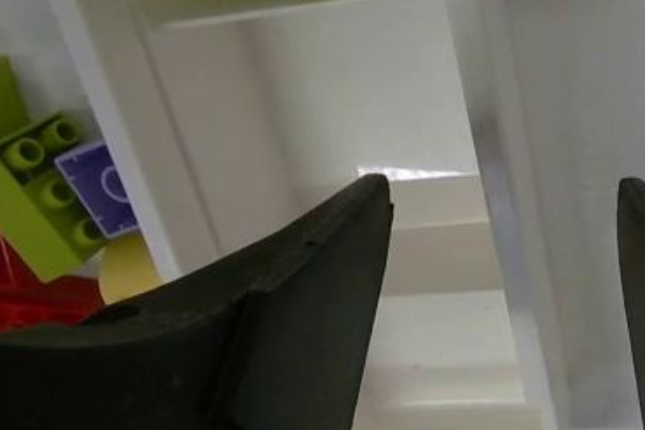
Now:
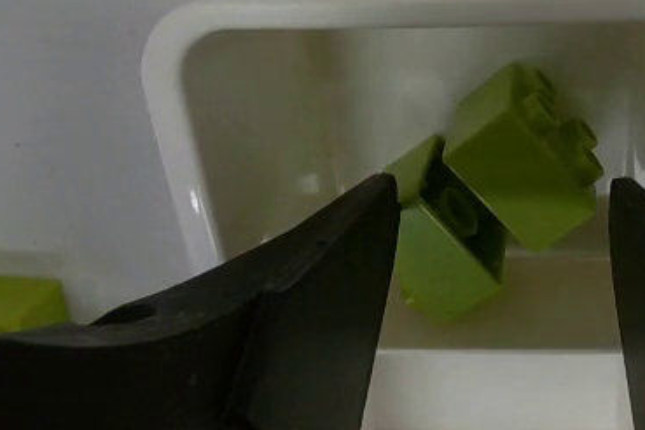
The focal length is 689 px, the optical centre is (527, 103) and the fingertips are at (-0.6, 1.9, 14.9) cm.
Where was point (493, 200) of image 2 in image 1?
out of view
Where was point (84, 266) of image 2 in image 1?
[27, 37]
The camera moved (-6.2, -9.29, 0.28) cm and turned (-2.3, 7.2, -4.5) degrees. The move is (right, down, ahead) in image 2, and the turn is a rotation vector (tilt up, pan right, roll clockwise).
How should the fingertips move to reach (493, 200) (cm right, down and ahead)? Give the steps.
Match in image 1: out of view, so can't triangulate
Estimated depth ≈ 15.0 cm
Right of the camera = (x − centre x) × depth ÷ focal length = (493 − 527) × 15.0 ÷ 689 = -0.7 cm
Down from the camera = (y − centre y) × depth ÷ focal length = (200 − 103) × 15.0 ÷ 689 = 2.1 cm
From the fingertips = (right, down, depth) − fingertips = (-0.7, 2.1, 15.0) − (-0.6, 1.9, 14.9) = (-0.1, 0.2, 0.1) cm
Between the fingers? yes
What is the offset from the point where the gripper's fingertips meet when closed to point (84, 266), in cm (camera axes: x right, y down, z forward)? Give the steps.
Match in image 1: (27, 37)
Lens distortion: small
Without the rotation = (27, 37) rotated by (2.3, -7.2, 4.5) degrees = (-114, -47)
Parallax in y = -47 − 266 = -313 px
Pixels from centre = -47 − 103 = -150 px
Depth = (focal length × move down − pixels from centre × move ahead) ÷ parallax = (689 × (-9.29) − (-150) × 0.28) ÷ (-313) = (-6400.81 − (-42)) ÷ (-313) = -6358.81 ÷ (-313) = 20.3 cm
Right of the camera ≈ -13.2 cm
Down from the camera ≈ 4.9 cm
From the fingertips = (right, down, depth) − fingertips = (-13.2, 4.9, 20.3) − (-0.6, 1.9, 14.9) = (-12.6, 3.0, 5.4) cm
Between the fingers? no
